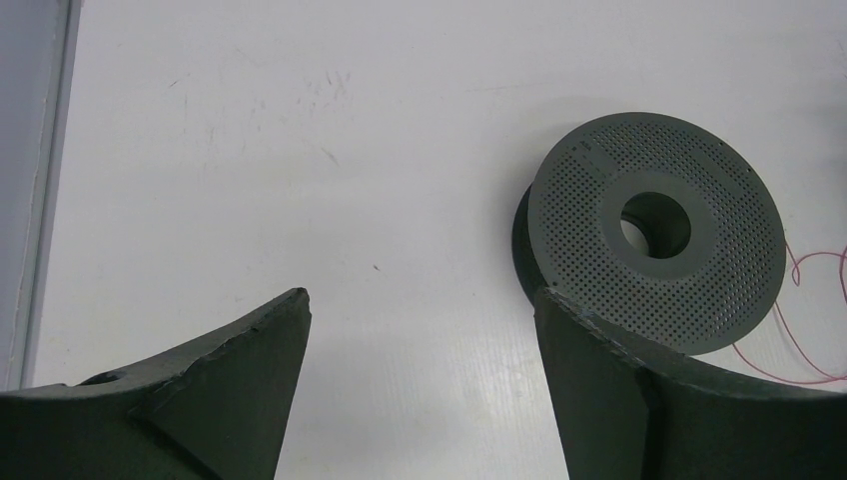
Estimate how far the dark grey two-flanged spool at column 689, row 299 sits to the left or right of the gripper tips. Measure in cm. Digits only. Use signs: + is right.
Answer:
19.3
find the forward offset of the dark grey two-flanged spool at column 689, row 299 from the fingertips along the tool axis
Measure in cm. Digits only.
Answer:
9.2
